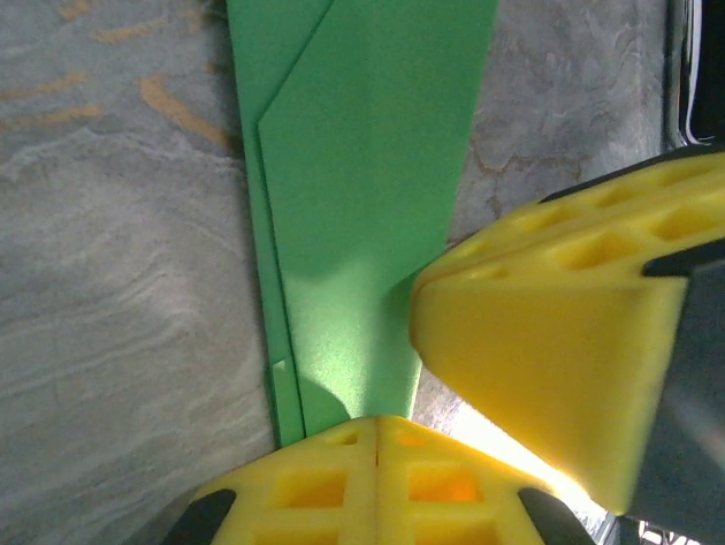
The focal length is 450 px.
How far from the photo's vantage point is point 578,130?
0.14m

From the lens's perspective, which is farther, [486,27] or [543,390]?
[486,27]

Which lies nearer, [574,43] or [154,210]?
[154,210]

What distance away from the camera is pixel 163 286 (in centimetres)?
6.2

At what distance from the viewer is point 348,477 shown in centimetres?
6.7

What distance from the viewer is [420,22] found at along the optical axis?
0.284 ft

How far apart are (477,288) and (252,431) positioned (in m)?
0.04

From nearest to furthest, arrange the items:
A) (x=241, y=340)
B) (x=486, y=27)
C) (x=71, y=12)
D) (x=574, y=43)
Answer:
(x=71, y=12)
(x=241, y=340)
(x=486, y=27)
(x=574, y=43)

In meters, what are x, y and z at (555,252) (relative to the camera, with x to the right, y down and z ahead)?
(0.030, -0.003, 0.070)

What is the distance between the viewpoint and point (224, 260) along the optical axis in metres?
0.07

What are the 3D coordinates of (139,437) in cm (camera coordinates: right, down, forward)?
(-3.1, 2.3, 6.3)

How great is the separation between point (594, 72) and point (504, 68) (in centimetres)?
5.7

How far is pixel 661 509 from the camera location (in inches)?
2.37

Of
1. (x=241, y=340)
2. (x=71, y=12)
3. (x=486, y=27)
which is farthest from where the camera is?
(x=486, y=27)

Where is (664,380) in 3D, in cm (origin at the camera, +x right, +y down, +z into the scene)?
(3.7, 1.3, 5.4)

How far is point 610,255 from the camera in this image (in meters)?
0.07

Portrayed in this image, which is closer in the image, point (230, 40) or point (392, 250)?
point (230, 40)

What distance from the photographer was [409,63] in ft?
0.28

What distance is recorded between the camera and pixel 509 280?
0.07m

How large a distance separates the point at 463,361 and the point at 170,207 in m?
0.05

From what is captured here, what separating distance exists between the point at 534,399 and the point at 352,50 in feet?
0.21

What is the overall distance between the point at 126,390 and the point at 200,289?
1.7cm
